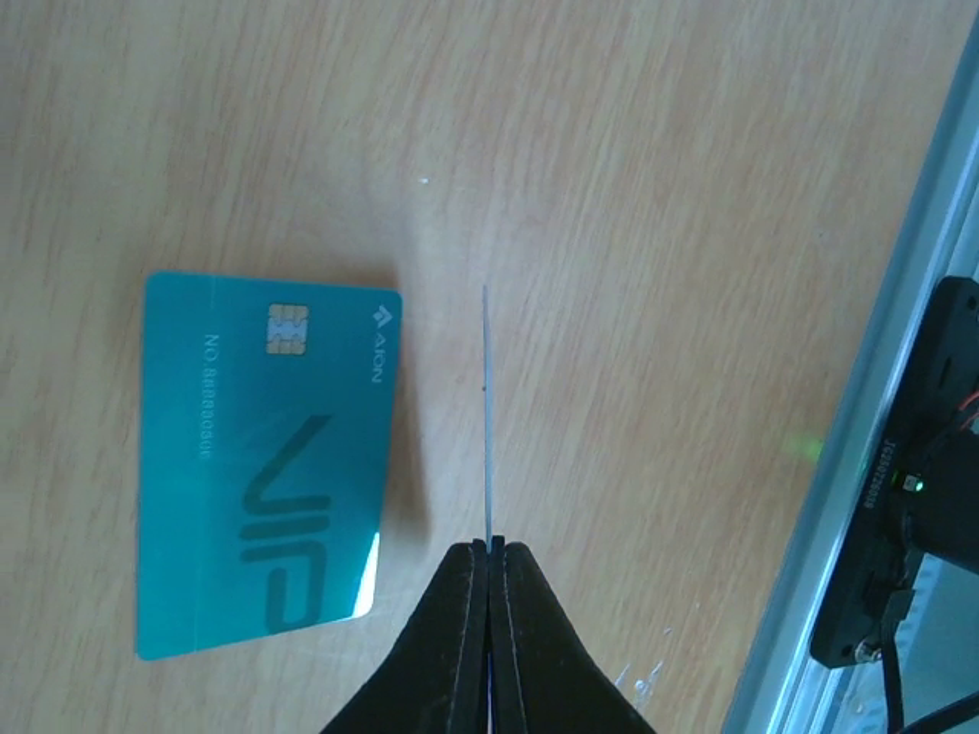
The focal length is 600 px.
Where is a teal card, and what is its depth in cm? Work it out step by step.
Position in the image: (269, 375)
Edges: (141, 464), (385, 476)
Size in pixels = sqrt((385 - 141)^2 + (476 - 464)^2) = 244 px
Physical size ≈ 5.4 cm
Distance = focal length * physical size / size in pixels = 600 * 5.4 / 244 = 13.3 cm
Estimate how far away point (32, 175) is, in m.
0.102
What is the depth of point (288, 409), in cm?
13.4
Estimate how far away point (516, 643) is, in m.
0.061
